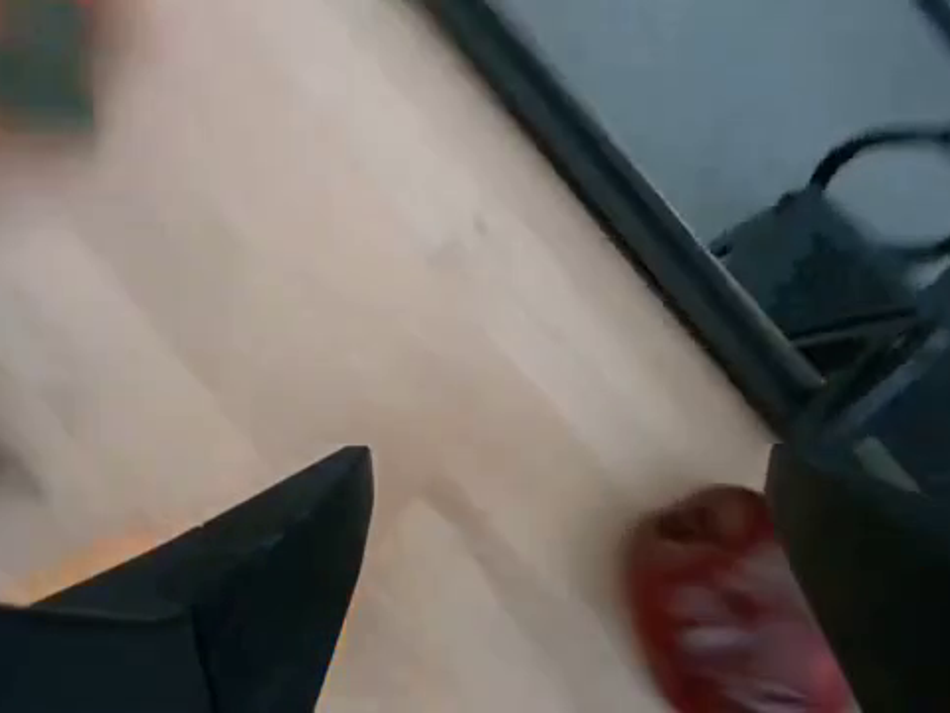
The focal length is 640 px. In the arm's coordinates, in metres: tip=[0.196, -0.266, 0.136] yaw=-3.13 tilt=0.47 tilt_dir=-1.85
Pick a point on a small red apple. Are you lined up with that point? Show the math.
Small red apple: at (727, 605)
Spot straight below the gripper: (481, 441)
Gap right in the image ~ 0.080 m
Gap up in the image ~ -0.055 m
Image right, in the arm's axes = (cos(yaw), sin(yaw)) = (cos(-3.13), sin(-3.13)) = (-1.000, -0.012)
Image up, in the arm's axes = (-sin(yaw), cos(yaw)) = (0.012, -1.000)
Move = gap right * image right + gap up * image up = 0.080 * (-1.000, -0.012) + (-0.055) * (0.012, -1.000) = (-0.081, 0.054) m
New position = tip + move = (0.196, -0.266) + (-0.081, 0.054) = (0.115, -0.212) m
Distance to move = sqrt((-0.081)**2 + 0.054**2) = 0.097 m
Lined up (within 0.02 m)? 0.097 >= 0.02, so no
